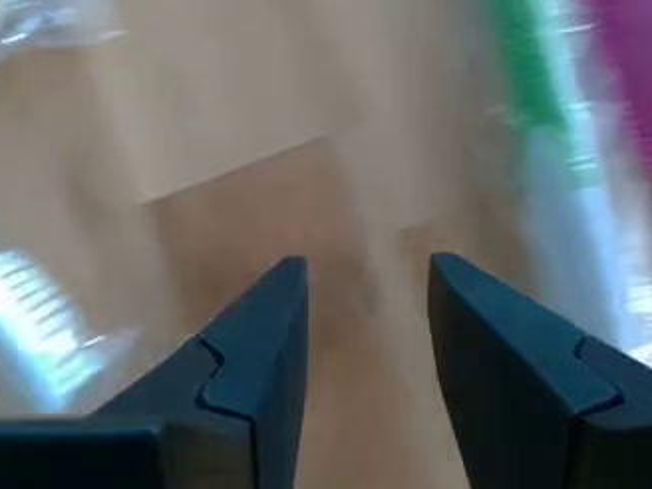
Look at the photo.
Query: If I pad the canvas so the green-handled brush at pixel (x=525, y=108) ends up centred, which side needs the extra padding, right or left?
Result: Right.
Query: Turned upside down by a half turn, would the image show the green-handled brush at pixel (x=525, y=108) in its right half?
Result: No.
